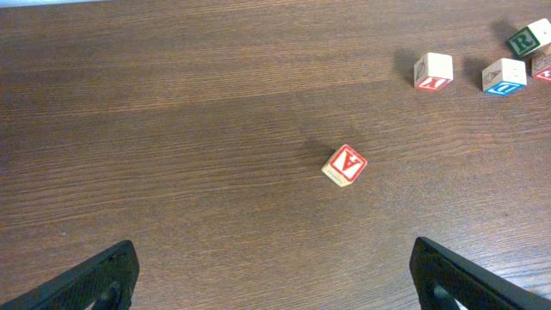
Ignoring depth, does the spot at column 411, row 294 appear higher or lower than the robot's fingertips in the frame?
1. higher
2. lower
2
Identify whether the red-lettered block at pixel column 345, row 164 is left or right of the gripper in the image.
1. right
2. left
1
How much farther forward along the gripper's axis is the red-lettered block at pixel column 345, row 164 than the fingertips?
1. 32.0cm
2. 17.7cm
2
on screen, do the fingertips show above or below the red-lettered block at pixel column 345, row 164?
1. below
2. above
1
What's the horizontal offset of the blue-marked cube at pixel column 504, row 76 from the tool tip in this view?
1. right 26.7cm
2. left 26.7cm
1
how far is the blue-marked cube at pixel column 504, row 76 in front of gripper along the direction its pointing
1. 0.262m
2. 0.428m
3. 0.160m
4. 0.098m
1
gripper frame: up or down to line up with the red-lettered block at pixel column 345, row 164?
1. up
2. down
2
